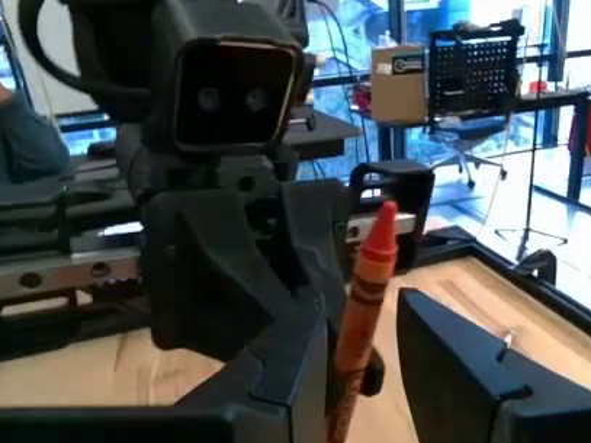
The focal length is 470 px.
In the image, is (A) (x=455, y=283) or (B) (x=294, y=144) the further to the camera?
(B) (x=294, y=144)

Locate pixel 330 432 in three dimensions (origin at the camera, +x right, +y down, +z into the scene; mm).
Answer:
(10, 56, 124)

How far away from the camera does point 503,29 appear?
218.4cm

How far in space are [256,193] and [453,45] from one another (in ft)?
7.45

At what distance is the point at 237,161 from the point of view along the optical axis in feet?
0.61

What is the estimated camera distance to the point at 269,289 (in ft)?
0.45

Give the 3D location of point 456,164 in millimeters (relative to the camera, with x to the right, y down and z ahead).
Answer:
(1345, -470, 3830)

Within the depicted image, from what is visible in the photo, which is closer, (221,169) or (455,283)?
(221,169)

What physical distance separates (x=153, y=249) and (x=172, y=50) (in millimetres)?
66

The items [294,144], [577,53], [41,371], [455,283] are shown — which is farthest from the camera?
[577,53]

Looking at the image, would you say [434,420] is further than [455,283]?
No

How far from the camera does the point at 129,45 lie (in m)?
0.21

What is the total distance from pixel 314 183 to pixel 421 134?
3811 millimetres

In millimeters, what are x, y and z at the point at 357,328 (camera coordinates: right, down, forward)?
(15, 25, 108)

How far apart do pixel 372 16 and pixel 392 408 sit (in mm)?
3597

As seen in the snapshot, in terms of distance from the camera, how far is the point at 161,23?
0.17 m

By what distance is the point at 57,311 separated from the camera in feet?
0.56

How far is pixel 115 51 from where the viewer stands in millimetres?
209

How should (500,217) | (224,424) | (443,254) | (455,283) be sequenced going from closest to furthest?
(224,424), (455,283), (443,254), (500,217)

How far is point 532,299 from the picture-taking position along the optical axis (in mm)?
601

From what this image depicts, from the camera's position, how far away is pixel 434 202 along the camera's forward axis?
3337mm

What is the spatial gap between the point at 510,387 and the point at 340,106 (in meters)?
3.60

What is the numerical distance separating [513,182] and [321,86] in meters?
1.68
